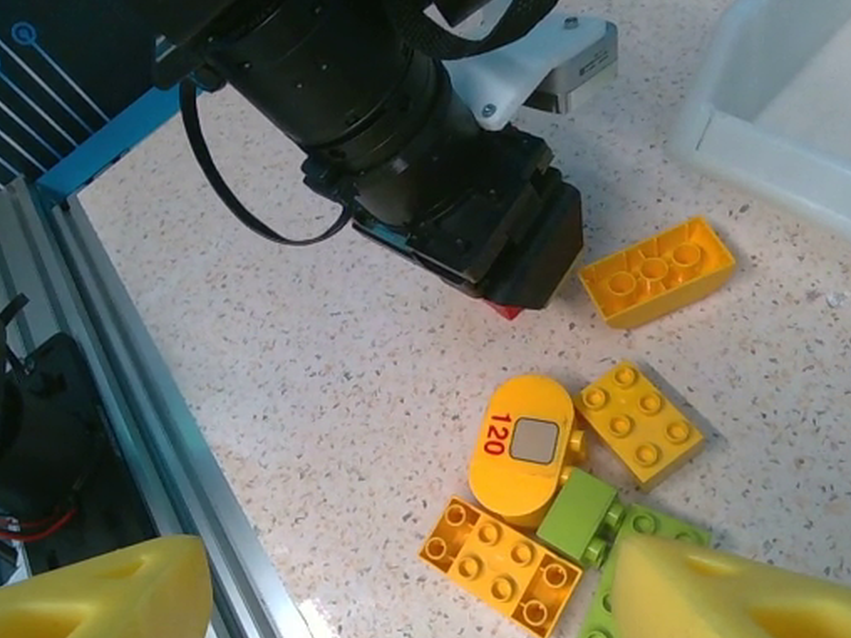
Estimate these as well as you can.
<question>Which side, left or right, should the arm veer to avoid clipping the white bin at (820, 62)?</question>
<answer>left</answer>
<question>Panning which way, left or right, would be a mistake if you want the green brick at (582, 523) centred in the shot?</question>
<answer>left</answer>
